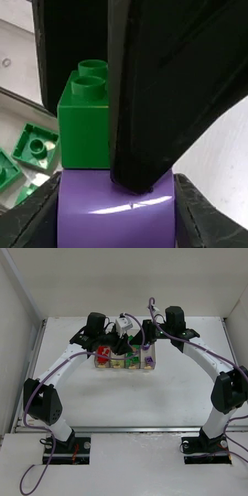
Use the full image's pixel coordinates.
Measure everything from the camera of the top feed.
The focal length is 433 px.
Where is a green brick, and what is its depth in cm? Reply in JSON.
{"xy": [85, 125], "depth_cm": 11.7}
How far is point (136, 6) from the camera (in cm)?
8.5
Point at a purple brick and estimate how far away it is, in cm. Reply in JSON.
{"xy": [116, 216], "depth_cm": 11.6}
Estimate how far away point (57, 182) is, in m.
0.132
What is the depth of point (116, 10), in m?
0.090
